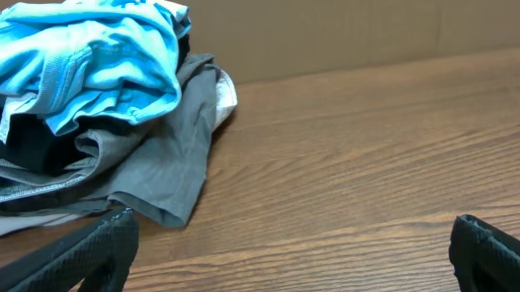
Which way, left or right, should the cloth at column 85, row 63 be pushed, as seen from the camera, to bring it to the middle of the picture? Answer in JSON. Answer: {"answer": "right"}
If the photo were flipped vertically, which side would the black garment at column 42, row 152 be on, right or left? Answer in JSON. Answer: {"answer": "left"}
